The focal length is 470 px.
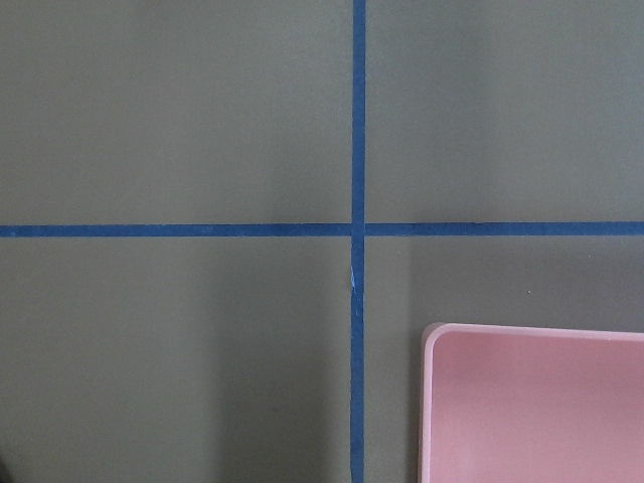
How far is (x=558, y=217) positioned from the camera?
1.155ft

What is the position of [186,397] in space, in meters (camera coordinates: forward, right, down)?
(0.371, -0.109, 0.126)

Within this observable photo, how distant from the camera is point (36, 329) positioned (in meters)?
0.39

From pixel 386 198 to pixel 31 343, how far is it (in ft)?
1.04

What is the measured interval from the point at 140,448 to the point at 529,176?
0.37 m

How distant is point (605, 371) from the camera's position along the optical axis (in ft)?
1.10

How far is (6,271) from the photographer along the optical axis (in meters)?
0.39

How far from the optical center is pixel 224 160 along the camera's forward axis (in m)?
0.38

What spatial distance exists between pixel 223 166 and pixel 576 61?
0.948 ft

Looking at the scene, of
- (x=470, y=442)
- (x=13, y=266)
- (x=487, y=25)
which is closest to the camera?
(x=470, y=442)

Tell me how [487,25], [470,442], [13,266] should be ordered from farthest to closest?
[13,266] → [487,25] → [470,442]

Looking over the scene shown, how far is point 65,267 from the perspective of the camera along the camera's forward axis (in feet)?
1.28

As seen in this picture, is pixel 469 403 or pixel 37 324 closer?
pixel 469 403

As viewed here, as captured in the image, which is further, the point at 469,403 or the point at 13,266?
the point at 13,266

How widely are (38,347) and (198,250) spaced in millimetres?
158

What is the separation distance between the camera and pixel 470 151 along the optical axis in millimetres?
362

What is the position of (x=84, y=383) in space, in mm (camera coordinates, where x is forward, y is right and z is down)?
(380, -196, 118)

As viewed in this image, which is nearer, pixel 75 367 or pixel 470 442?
pixel 470 442

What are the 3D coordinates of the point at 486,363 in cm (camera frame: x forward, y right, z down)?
(34.5, 12.1, 9.2)

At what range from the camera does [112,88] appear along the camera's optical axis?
15.61 inches

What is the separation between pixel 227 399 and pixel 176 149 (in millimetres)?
208

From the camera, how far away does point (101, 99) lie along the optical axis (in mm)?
397

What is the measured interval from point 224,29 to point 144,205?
0.16 meters
